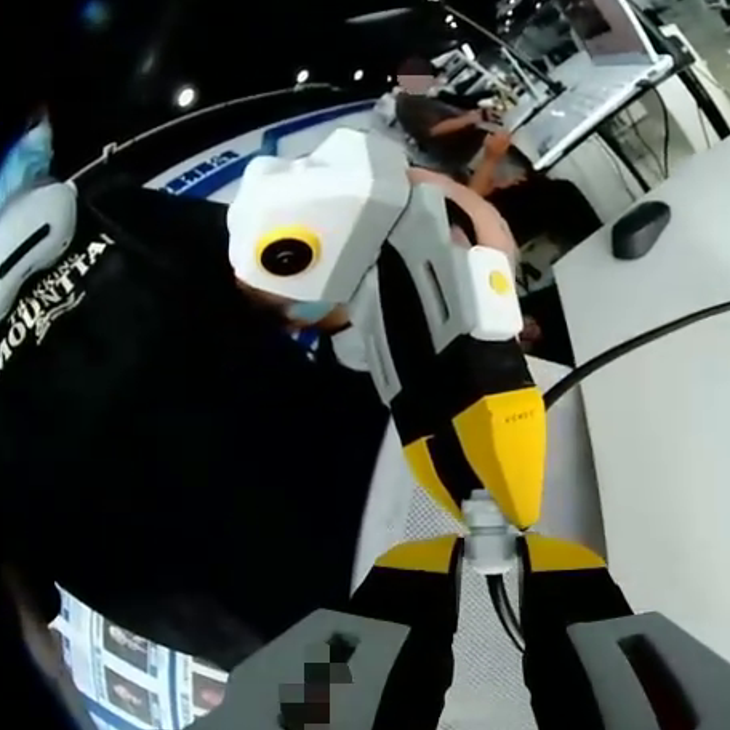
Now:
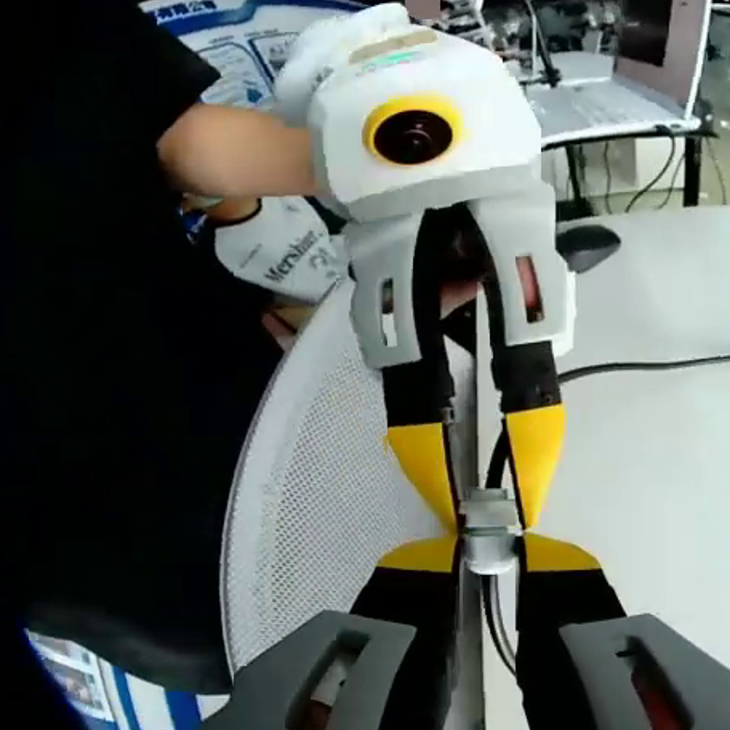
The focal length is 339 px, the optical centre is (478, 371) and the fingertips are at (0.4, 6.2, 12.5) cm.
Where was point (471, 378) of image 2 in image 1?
[574, 384]
